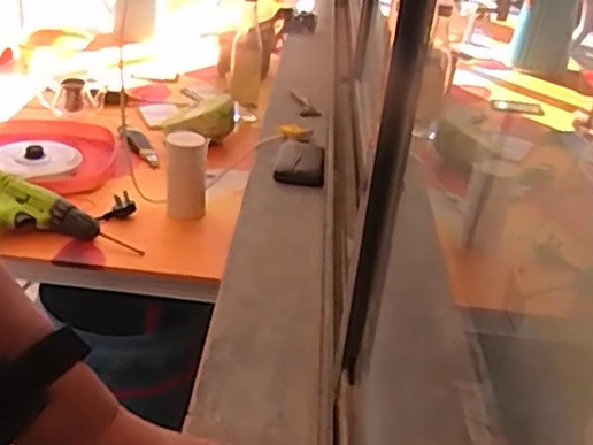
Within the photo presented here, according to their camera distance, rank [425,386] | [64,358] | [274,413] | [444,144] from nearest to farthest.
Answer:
[64,358], [274,413], [425,386], [444,144]

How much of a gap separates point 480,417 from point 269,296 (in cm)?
25.8

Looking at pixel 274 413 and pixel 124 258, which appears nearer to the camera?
pixel 274 413

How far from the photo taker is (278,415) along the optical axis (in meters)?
0.626

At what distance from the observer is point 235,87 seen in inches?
64.82

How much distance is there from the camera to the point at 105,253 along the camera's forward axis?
101.1cm

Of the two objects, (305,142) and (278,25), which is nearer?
(305,142)

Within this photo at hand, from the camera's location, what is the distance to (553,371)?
0.969 meters

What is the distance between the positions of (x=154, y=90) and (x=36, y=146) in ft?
1.626

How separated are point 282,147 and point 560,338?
0.472 metres

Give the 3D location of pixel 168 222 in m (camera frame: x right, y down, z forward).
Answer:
(-0.199, 0.000, 1.108)

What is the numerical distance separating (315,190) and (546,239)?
1.150 feet

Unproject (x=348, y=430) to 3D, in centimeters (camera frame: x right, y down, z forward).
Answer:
(3.5, 14.3, 50.0)

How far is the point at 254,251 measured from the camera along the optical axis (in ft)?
2.927

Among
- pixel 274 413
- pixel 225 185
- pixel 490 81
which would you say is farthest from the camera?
pixel 490 81

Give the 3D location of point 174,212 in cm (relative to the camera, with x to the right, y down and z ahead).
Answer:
(-19.9, -1.7, 116.0)

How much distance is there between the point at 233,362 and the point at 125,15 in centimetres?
154.2

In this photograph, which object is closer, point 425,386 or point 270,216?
point 425,386

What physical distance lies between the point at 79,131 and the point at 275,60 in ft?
2.380

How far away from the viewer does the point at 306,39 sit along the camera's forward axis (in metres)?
1.882

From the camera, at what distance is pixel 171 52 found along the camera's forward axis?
2.259 metres

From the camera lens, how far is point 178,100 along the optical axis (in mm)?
1648

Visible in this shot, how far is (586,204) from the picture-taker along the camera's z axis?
114.3 cm
